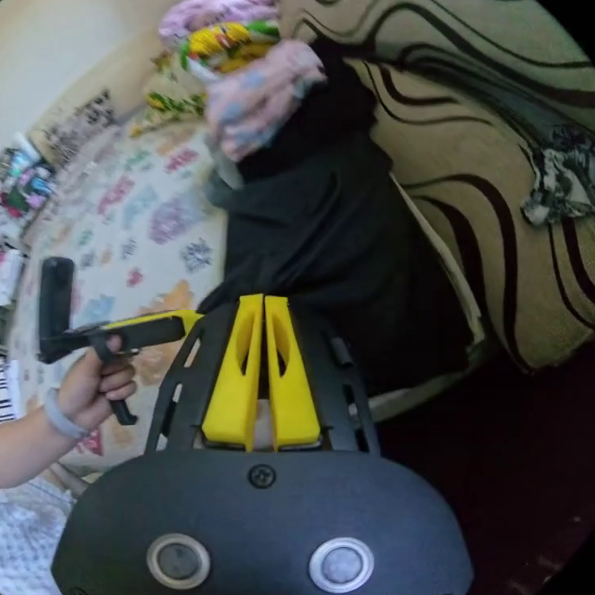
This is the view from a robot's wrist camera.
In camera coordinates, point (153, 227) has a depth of 55.6 centimeters.
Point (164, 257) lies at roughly 49.8 centimeters from the camera.
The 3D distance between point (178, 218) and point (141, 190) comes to 33.3 centimeters.
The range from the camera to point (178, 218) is 54.7 centimeters.
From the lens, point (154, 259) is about 50.3 centimeters away.
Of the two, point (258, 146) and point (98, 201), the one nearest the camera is point (258, 146).
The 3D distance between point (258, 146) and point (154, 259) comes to 37.3 centimeters.
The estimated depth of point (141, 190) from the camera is 66.3 centimeters.
